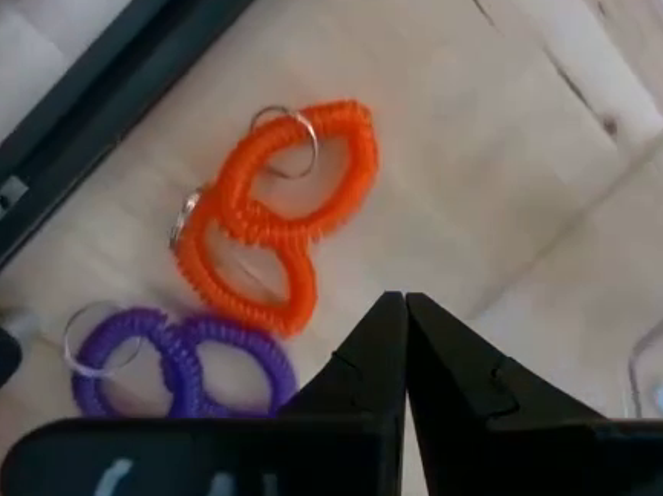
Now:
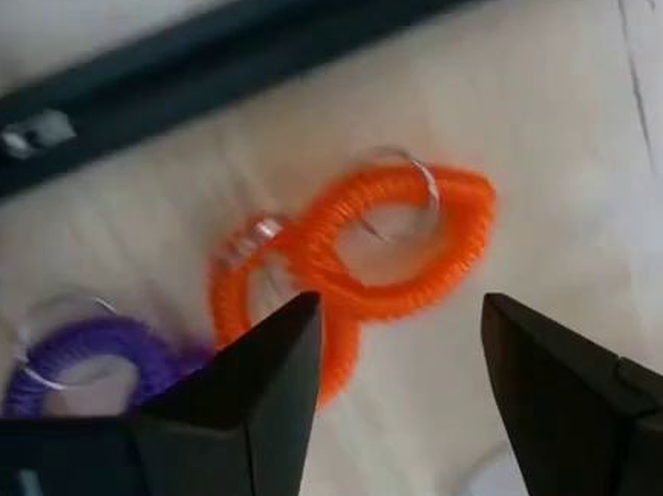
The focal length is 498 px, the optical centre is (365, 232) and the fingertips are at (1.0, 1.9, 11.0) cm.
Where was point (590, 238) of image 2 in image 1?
[470, 110]
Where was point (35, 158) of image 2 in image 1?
[9, 215]
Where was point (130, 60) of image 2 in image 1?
[44, 119]
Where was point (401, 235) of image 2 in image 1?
[308, 169]
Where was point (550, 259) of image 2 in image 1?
[444, 140]
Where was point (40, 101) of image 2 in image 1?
out of view
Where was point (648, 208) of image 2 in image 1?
[510, 68]
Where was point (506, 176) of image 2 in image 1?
[372, 93]
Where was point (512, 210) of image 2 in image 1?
[388, 117]
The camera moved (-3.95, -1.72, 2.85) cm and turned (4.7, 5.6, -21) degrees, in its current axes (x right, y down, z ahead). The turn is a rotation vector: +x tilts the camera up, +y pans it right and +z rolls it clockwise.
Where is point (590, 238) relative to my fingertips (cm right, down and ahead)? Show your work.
Same point in image 1: (470, 110)
Lens distortion: small
Without the rotation = (470, 110) rotated by (-4.7, -5.6, 21) degrees = (448, 189)
Parallax in x = 448 - 590 = -142 px
Pixels from centre = 448 - 365 = 83 px
Depth = (focal length × move right - pixels from centre × move ahead) / parallax = (498 × (-3.95) - 83 × 2.85) / (-142) = (-1967.1 - 236.55) / (-142) = -2203.65 / (-142) = 15.5 cm
Right of the camera = (x - centre x) × depth / focal length = (590 - 365) × 15.5 / 498 = 7.0 cm
Down from the camera = (y - centre y) × depth / focal length = (238 - 232) × 15.5 / 498 = 0.2 cm
From the fingertips = (right, down, depth) - fingertips = (7.0, 0.2, 15.5) - (1.0, 1.9, 11.0) = (6.0, -1.7, 4.5) cm
If I closed now, would that point be between the fingertips? no
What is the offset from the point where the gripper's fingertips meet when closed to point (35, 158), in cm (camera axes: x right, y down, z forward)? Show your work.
Same point in image 1: (9, 215)
Lens distortion: small
Without the rotation = (9, 215) rotated by (-4.7, -5.6, 21) degrees = (-40, 111)
Parallax in x = -40 - 35 = -75 px
Pixels from centre = -40 - 365 = -405 px
Depth = (focal length × move right - pixels from centre × move ahead) / parallax = (498 × (-3.95) - (-405) × 2.85) / (-75) = (-1967.1 - (-1154.25)) / (-75) = -812.85 / (-75) = 10.8 cm
Right of the camera = (x - centre x) × depth / focal length = (35 - 365) × 10.8 / 498 = -7.2 cm
Down from the camera = (y - centre y) × depth / focal length = (158 - 232) × 10.8 / 498 = -1.6 cm
From the fingertips = (right, down, depth) - fingertips = (-7.2, -1.6, 10.8) - (1.0, 1.9, 11.0) = (-8.2, -3.5, -0.2) cm
If I closed now, would that point be between the fingertips? no
